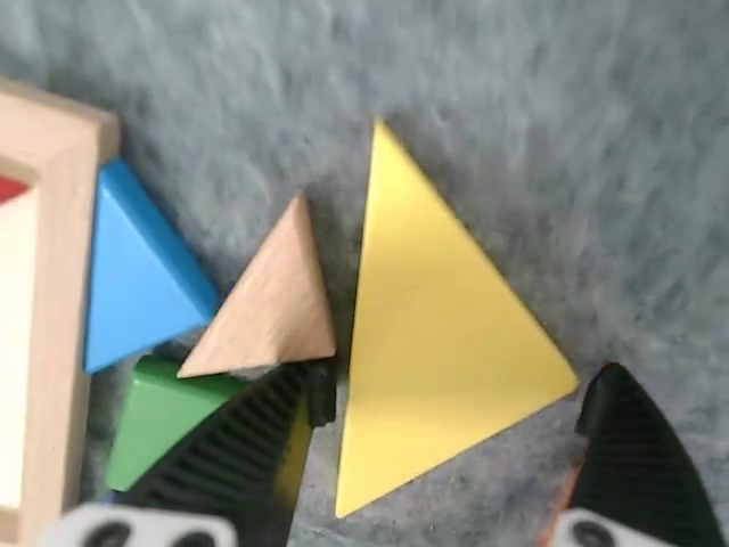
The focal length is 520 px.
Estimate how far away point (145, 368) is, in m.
0.112
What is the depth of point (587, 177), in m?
0.096
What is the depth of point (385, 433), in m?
0.116
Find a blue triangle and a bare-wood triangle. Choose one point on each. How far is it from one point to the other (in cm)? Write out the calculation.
Blue triangle: pixel (137, 279), depth ≈ 10.0 cm
Bare-wood triangle: pixel (267, 302), depth ≈ 10.1 cm
Difference across the image ≈ 2.5 cm
Depth difference = 10.1 − 10.0 = 0.1 cm
Distance = √(difference across the image² + depth difference²) = √(2.5² + 0.1²) = 2.5 cm
